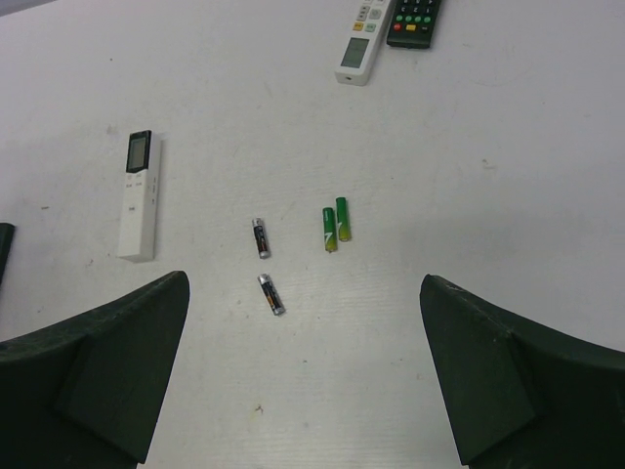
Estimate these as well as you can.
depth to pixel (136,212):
16.4 inches
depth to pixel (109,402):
3.6 inches
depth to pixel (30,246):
18.7 inches
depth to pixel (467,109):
15.1 inches
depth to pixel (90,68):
21.1 inches
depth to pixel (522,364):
3.1 inches
